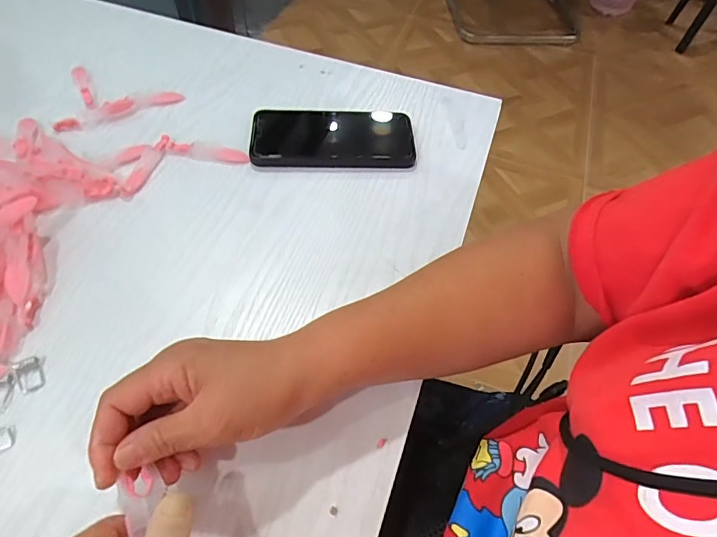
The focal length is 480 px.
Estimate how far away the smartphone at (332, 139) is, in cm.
47.2
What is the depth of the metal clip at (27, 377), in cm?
32.5
